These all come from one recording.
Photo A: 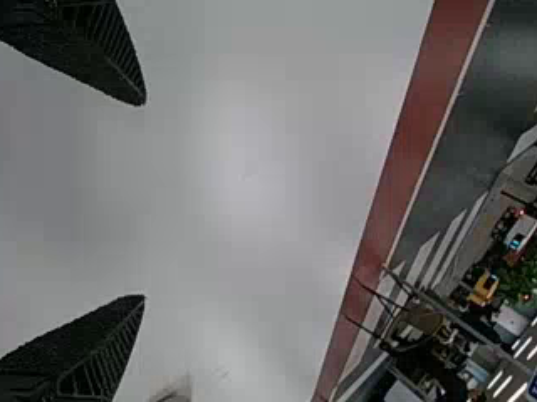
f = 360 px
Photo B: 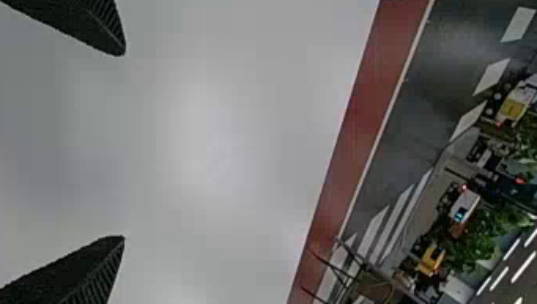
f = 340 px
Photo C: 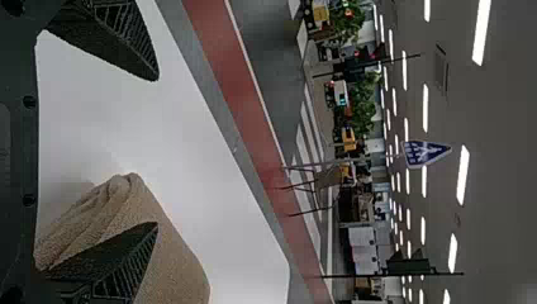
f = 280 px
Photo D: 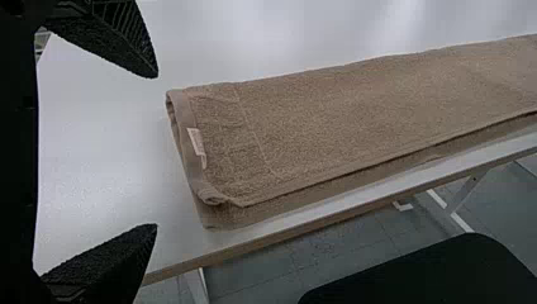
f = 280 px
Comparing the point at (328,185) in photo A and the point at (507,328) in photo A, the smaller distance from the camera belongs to the point at (328,185) in photo A.
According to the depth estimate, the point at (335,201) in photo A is 495 mm from the camera.
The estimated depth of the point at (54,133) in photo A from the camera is 215 mm.
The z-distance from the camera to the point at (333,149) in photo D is 255 mm.
